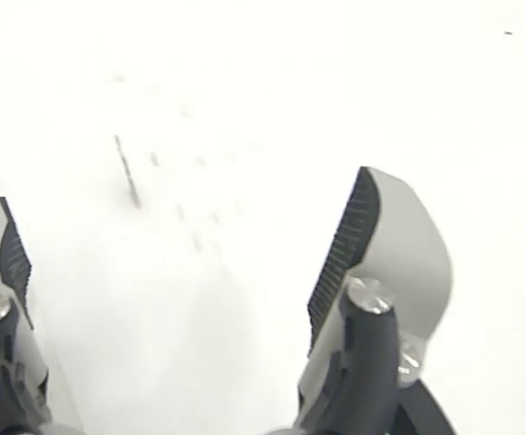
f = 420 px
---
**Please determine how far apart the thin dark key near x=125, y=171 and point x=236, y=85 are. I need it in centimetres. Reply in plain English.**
roughly 8.2 centimeters

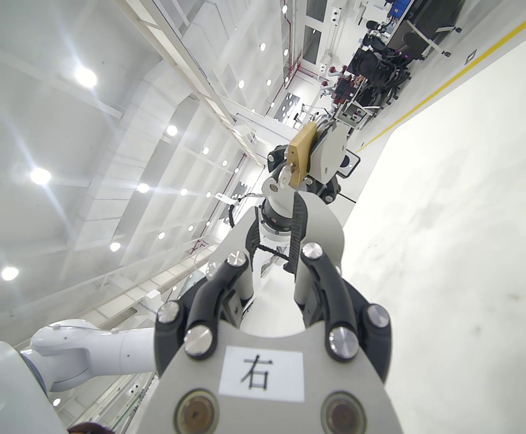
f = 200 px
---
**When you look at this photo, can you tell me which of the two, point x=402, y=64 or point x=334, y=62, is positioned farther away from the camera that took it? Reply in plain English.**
It would be point x=334, y=62.

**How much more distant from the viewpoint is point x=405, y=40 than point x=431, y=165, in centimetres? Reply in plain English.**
Roughly 215.0 centimeters.

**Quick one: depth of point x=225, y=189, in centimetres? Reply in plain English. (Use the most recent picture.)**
Point x=225, y=189 sits about 620.1 centimeters away.

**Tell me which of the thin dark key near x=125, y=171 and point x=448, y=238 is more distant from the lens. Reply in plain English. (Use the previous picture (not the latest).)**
Looks like point x=448, y=238.

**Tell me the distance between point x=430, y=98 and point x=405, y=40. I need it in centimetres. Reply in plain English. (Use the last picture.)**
I'd say 121.8 centimeters.

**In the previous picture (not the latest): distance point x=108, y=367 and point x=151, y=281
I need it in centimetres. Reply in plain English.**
Close to 4.1 centimeters.

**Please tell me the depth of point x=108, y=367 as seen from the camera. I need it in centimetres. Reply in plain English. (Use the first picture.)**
16.9 centimeters.

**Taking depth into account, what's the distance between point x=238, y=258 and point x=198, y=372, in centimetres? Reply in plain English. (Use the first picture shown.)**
That's roughly 5.5 centimeters.

